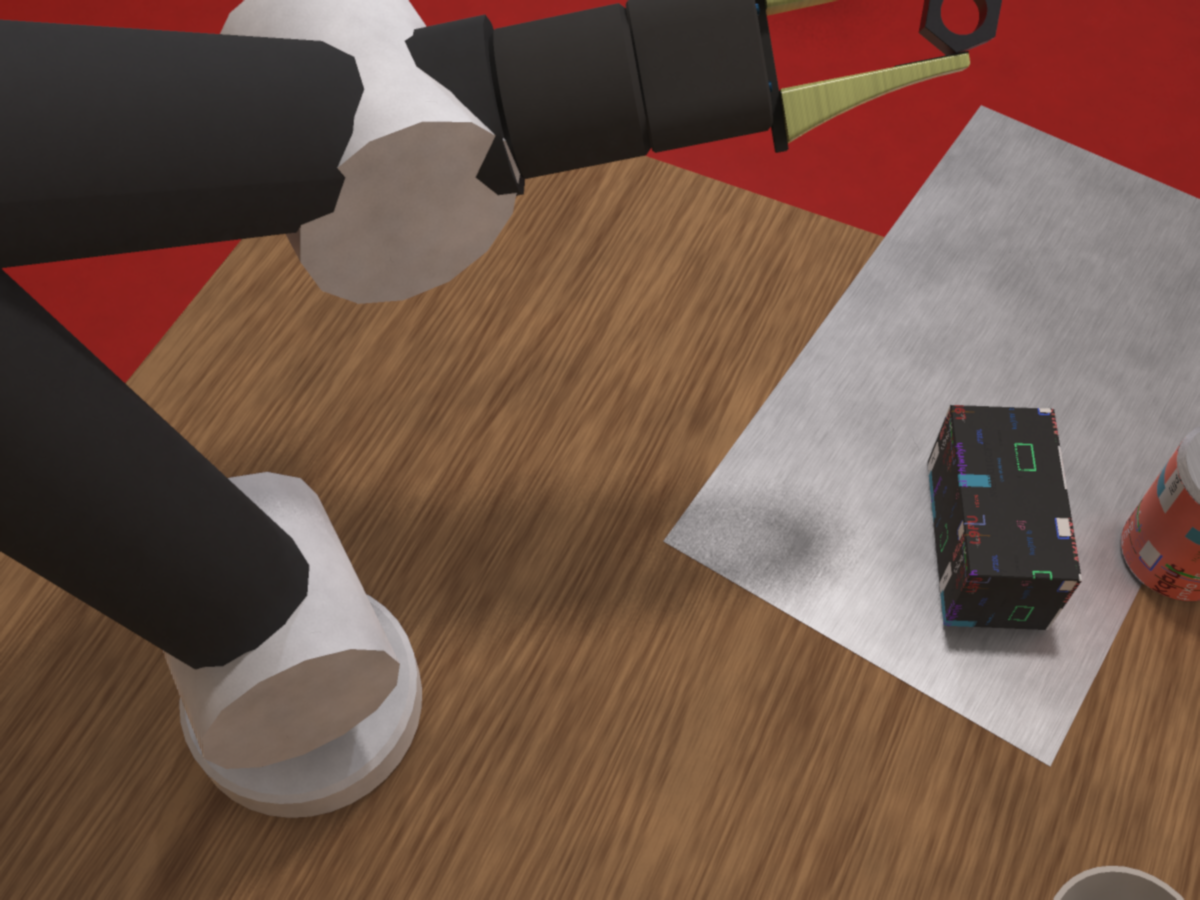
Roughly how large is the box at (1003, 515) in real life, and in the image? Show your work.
Real size ≈ 14.3 cm
Edge pixels: (993, 406), (1015, 628)
Size in the image = √((1015 − 993)² + (628 − 406)²) = 223 px
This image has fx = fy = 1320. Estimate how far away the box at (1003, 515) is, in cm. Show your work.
Distance = focal length × real size / size in the image = 1320 × 14.3 / 223 = 84.6 cm
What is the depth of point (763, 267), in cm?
101.5
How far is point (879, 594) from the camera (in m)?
0.87
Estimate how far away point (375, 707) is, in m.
0.73
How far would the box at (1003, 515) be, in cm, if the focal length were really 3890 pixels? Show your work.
Distance = focal length × real size / size in the image = 3890 × 14.3 / 223 = 249.4 cm
